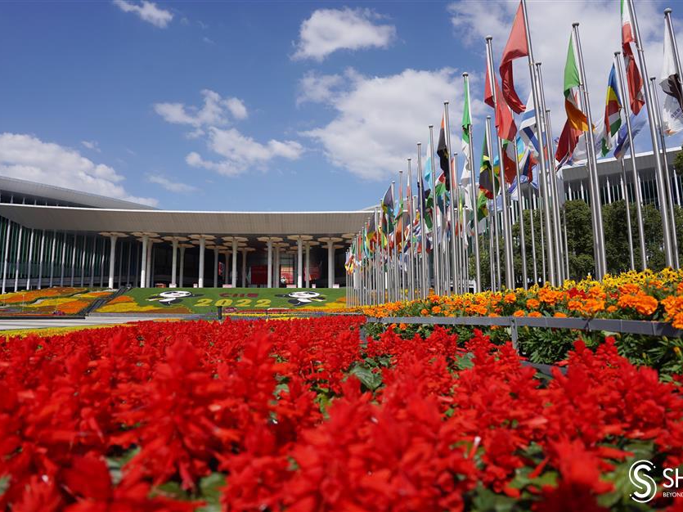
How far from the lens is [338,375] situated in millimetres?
3066

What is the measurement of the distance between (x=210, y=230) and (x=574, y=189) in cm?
5398

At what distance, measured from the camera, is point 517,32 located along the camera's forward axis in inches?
521

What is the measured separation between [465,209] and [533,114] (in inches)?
458

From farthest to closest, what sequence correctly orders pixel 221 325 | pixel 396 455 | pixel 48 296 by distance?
1. pixel 48 296
2. pixel 221 325
3. pixel 396 455

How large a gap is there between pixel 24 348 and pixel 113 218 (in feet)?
227

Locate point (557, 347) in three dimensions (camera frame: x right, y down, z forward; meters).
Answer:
(3.07, 1.30, 6.38)

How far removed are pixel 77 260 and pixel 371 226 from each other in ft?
195

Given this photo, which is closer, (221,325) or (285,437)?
(285,437)

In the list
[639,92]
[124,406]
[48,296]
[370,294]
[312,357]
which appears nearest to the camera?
[124,406]

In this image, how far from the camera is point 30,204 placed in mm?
73945

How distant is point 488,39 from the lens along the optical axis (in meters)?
15.0

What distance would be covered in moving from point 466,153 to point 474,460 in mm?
17925

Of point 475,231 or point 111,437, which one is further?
point 475,231

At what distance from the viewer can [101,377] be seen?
7.63 feet

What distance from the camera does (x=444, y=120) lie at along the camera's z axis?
18.5 m

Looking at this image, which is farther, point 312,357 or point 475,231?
point 475,231

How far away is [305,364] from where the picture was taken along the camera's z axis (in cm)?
332

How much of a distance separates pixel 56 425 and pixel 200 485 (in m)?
0.63

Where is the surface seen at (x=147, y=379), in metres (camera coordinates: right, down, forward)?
(-1.21, 0.77, 2.87)

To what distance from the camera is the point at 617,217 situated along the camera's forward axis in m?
34.8

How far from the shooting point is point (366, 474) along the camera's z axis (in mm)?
1354

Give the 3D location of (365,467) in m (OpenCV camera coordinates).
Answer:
(0.07, 0.65, 1.39)
